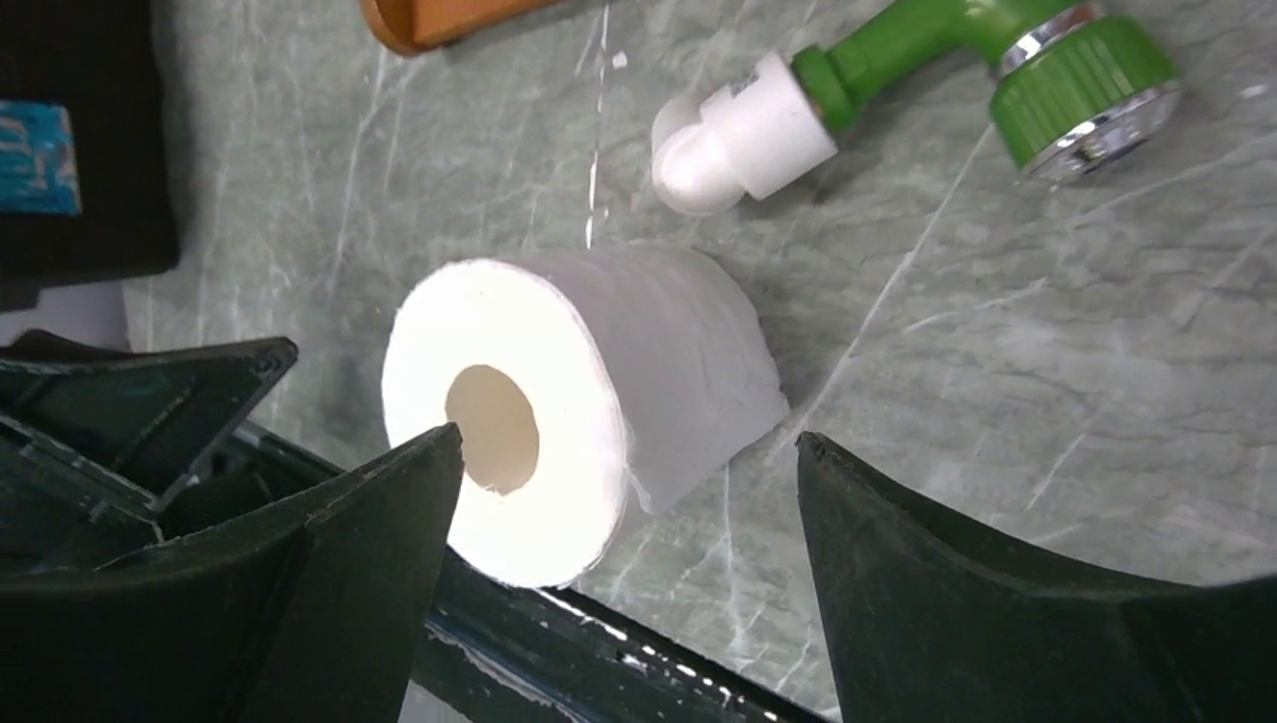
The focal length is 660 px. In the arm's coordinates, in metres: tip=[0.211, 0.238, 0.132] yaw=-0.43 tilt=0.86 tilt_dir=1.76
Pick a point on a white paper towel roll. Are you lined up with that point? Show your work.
White paper towel roll: pixel (588, 354)
Spot straight below the gripper: (814, 352)
Error right in the image ≈ -0.025 m
Error up in the image ≈ 0.015 m
Image right, in the arm's axes = (cos(yaw), sin(yaw)) = (cos(-0.43), sin(-0.43)) = (0.909, -0.417)
Image up, in the arm's axes = (-sin(yaw), cos(yaw)) = (0.417, 0.909)
Move = error right × image right + error up × image up = -0.025 × (0.909, -0.417) + 0.015 × (0.417, 0.909) = (-0.016, 0.024) m
Target = tip + move = (0.211, 0.238) + (-0.016, 0.024) = (0.195, 0.262) m
Length of the move = √((-0.016)² + 0.024²) = 0.029 m
Lined up (within 0.02 m)? 0.029 ≥ 0.02, so no
